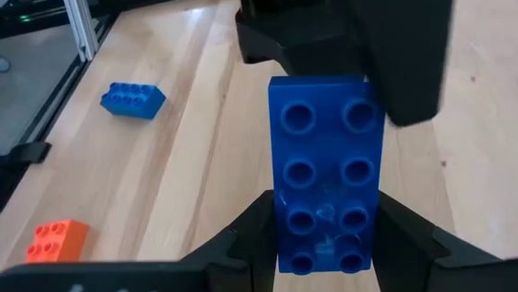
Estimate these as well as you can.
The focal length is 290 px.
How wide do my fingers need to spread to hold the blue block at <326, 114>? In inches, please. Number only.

1.2

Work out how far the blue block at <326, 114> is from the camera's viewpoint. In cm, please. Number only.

7.8

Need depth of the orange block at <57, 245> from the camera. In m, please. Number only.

0.229

